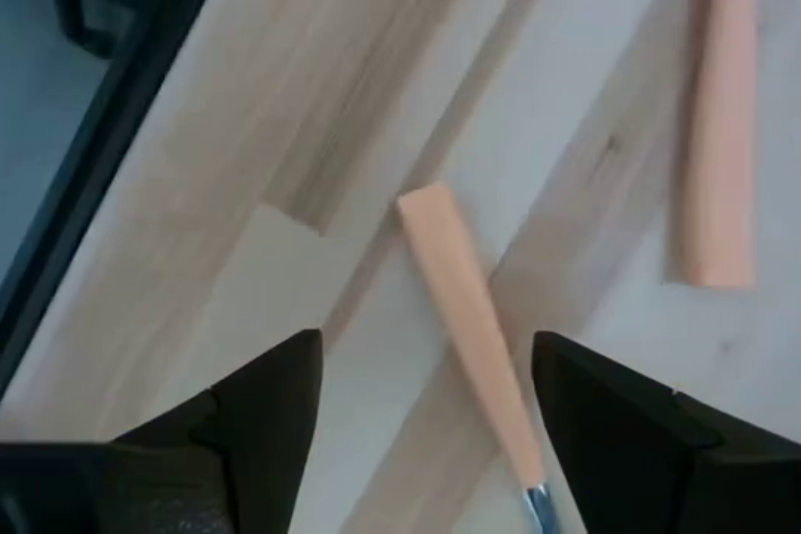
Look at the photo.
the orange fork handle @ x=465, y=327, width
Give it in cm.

1.8 cm

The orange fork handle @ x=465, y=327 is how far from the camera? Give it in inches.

6.6 in

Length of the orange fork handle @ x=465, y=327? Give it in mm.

114 mm

